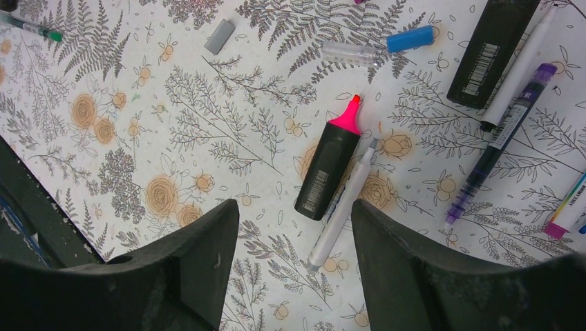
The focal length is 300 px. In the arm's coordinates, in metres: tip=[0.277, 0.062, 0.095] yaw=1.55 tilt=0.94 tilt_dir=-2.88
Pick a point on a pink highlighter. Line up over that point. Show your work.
Pink highlighter: pixel (341, 134)
Spot straight below the gripper: (333, 194)
Offset right in the picture ≈ 0.007 m
Offset up in the picture ≈ 0.044 m
Picture right, in the arm's axes = (cos(yaw), sin(yaw)) = (cos(1.55), sin(1.55)) = (0.021, 1.000)
Picture up, in the arm's axes = (-sin(yaw), cos(yaw)) = (-1.000, 0.021)
Move = offset right × picture right + offset up × picture up = 0.007 × (0.021, 1.000) + 0.044 × (-1.000, 0.021) = (-0.044, 0.008) m
Goal = tip + move = (0.277, 0.062) + (-0.044, 0.008) = (0.233, 0.070) m
Distance to move = √((-0.044)² + 0.008²) = 0.045 m
Already lined up (within 0.02 m)? 0.045 ≥ 0.02, so no
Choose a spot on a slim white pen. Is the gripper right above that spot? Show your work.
Slim white pen: pixel (320, 253)
Spot straight below the gripper: (333, 194)
Offset right in the picture ≈ -0.010 m
Offset up in the picture ≈ -0.045 m
Picture right, in the arm's axes = (cos(yaw), sin(yaw)) = (cos(1.55), sin(1.55)) = (0.021, 1.000)
Picture up, in the arm's axes = (-sin(yaw), cos(yaw)) = (-1.000, 0.021)
Move = offset right × picture right + offset up × picture up = -0.010 × (0.021, 1.000) + (-0.045) × (-1.000, 0.021) = (0.045, -0.011) m
Goal = tip + move = (0.277, 0.062) + (0.045, -0.011) = (0.322, 0.051) m
Distance to move = √(0.045² + (-0.011)²) = 0.046 m
Lined up (within 0.02 m)? 0.046 ≥ 0.02, so no
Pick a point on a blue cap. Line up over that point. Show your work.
Blue cap: pixel (418, 37)
Spot straight below the gripper: (333, 194)
Offset right in the picture ≈ 0.061 m
Offset up in the picture ≈ 0.110 m
Picture right, in the arm's axes = (cos(yaw), sin(yaw)) = (cos(1.55), sin(1.55)) = (0.021, 1.000)
Picture up, in the arm's axes = (-sin(yaw), cos(yaw)) = (-1.000, 0.021)
Move = offset right × picture right + offset up × picture up = 0.061 × (0.021, 1.000) + 0.110 × (-1.000, 0.021) = (-0.109, 0.063) m
Goal = tip + move = (0.277, 0.062) + (-0.109, 0.063) = (0.168, 0.125) m
Distance to move = √((-0.109)² + 0.063²) = 0.126 m
Already lined up (within 0.02 m)? 0.126 ≥ 0.02, so no
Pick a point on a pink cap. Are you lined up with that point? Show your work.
Pink cap: pixel (554, 230)
Spot straight below the gripper: (333, 194)
Offset right in the picture ≈ 0.137 m
Offset up in the picture ≈ -0.020 m
Picture right, in the arm's axes = (cos(yaw), sin(yaw)) = (cos(1.55), sin(1.55)) = (0.021, 1.000)
Picture up, in the arm's axes = (-sin(yaw), cos(yaw)) = (-1.000, 0.021)
Move = offset right × picture right + offset up × picture up = 0.137 × (0.021, 1.000) + (-0.020) × (-1.000, 0.021) = (0.023, 0.137) m
Goal = tip + move = (0.277, 0.062) + (0.023, 0.137) = (0.300, 0.199) m
Distance to move = √(0.023² + 0.137²) = 0.139 m
Lined up (within 0.02 m)? 0.139 ≥ 0.02, so no
